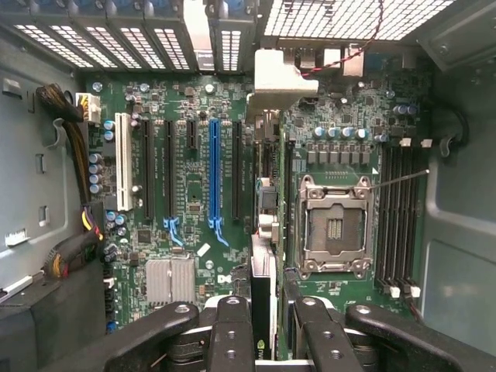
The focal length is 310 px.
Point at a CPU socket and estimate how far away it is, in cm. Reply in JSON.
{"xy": [333, 221], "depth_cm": 29.4}
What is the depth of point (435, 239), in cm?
28.7
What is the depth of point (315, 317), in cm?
10.1
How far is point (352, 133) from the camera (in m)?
0.289
